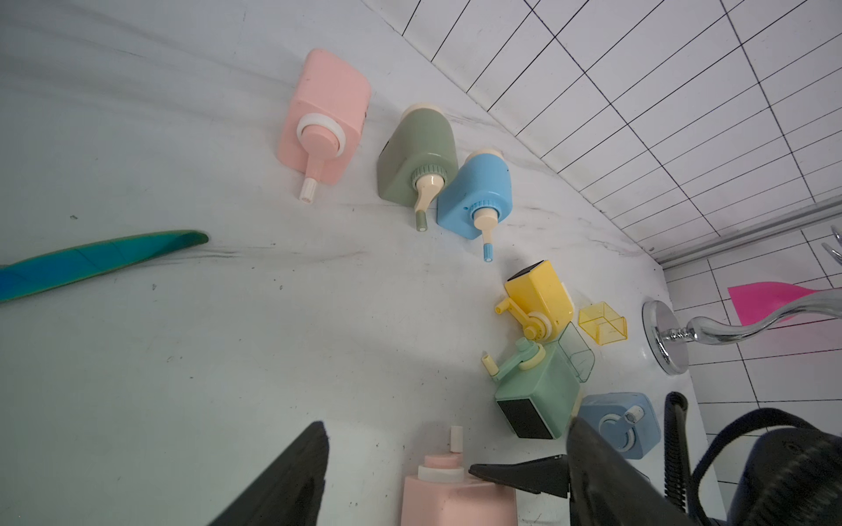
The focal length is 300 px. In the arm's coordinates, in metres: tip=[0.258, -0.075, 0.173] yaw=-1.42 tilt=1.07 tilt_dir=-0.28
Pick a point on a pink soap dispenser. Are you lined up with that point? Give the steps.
Pink soap dispenser: pixel (456, 500)
Spot straight below the gripper: (301, 425)
Offset right in the picture ≈ 0.094 m
Offset up in the picture ≈ -0.043 m
Picture right, in the arm's axes = (cos(yaw), sin(yaw)) = (cos(-1.42), sin(-1.42)) = (0.150, -0.989)
Picture up, in the arm's axes = (-sin(yaw), cos(yaw)) = (0.989, 0.150)
Move = offset right × picture right + offset up × picture up = 0.094 × (0.150, -0.989) + (-0.043) × (0.989, 0.150) = (-0.028, -0.099) m
Goal = tip + move = (0.258, -0.075) + (-0.028, -0.099) = (0.230, -0.174) m
Length of the move = √((-0.028)² + (-0.099)²) = 0.103 m
Lined up (within 0.02 m)? 0.103 ≥ 0.02, so no
